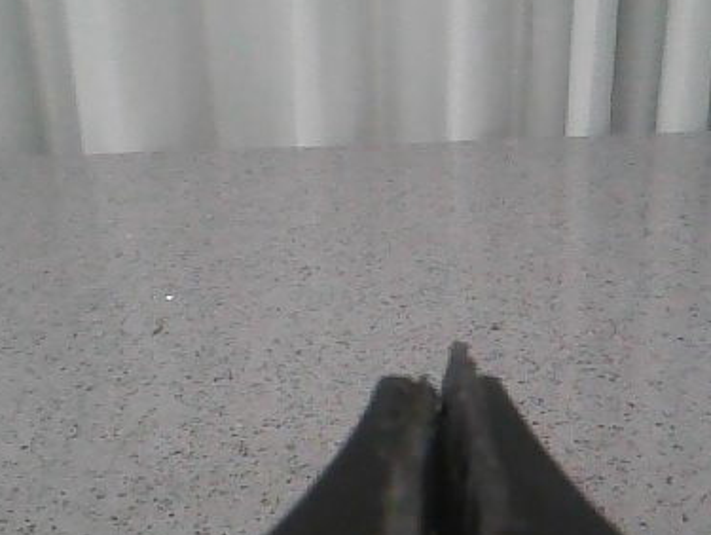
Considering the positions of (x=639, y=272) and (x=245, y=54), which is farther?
(x=245, y=54)

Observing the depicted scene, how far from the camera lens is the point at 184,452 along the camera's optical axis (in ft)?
1.356

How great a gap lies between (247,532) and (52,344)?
193mm

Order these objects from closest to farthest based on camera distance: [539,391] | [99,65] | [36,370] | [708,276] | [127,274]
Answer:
[539,391]
[36,370]
[708,276]
[127,274]
[99,65]

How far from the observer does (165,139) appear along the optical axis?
803 millimetres

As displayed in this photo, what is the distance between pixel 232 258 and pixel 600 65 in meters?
0.383

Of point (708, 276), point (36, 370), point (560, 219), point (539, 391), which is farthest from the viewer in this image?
point (560, 219)

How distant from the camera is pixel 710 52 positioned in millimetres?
793

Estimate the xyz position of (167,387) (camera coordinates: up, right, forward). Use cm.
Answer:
(-5.8, -8.9, 46.2)

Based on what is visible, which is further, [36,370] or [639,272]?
[639,272]

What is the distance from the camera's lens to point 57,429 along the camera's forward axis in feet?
1.428

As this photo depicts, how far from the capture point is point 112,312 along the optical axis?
0.537 m

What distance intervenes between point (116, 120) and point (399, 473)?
732 mm

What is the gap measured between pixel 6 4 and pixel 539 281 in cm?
49.7

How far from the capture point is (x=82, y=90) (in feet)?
2.572

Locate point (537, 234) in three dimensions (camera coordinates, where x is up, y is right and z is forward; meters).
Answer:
(0.022, 0.121, 0.610)

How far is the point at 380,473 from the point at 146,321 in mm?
448

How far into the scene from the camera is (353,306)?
1.731 feet

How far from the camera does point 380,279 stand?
55.9 centimetres

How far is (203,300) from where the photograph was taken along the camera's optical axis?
0.544 metres

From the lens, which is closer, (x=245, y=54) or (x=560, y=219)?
(x=560, y=219)

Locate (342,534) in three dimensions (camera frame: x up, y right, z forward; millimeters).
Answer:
(-23, -1, 81)

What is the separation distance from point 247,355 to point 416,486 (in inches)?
15.73
